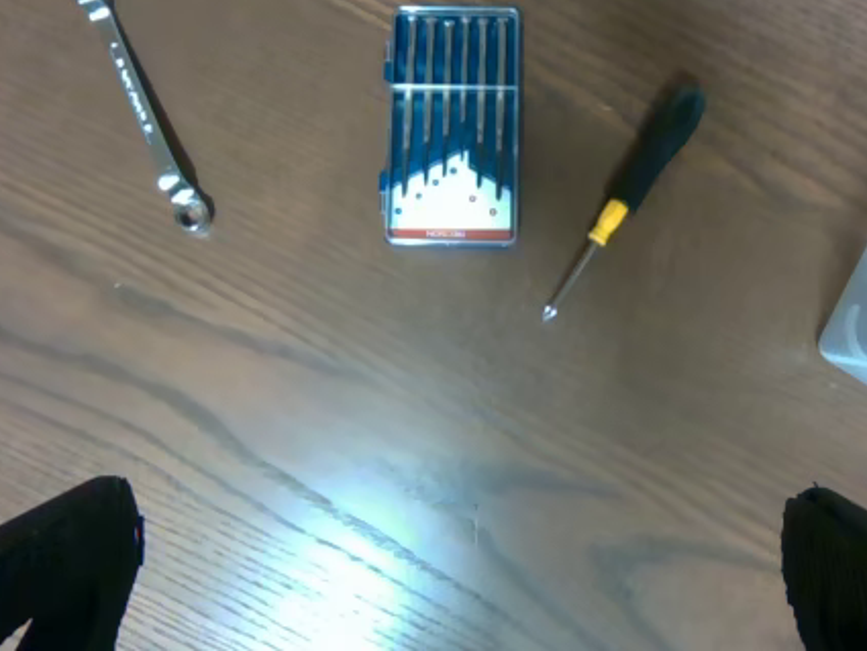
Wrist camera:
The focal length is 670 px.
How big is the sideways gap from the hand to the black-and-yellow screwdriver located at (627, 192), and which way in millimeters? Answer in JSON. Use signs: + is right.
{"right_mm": 89}

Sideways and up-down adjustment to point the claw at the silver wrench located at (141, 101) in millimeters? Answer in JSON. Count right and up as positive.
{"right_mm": -180, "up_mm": 2}

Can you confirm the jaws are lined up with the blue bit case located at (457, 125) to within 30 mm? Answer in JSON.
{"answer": true}

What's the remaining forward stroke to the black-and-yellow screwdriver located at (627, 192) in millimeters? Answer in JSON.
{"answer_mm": 275}

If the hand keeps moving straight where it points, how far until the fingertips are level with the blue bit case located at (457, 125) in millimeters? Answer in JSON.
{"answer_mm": 294}

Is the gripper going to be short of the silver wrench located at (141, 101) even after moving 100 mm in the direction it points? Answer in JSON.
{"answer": true}

